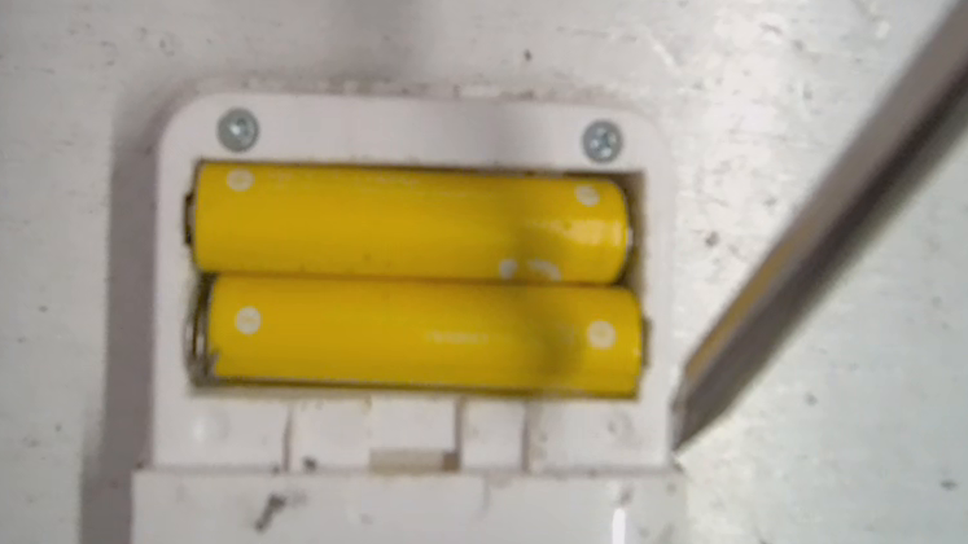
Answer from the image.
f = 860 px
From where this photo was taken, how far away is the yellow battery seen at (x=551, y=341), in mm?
around 80 mm

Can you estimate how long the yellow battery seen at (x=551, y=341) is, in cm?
around 4.1 cm

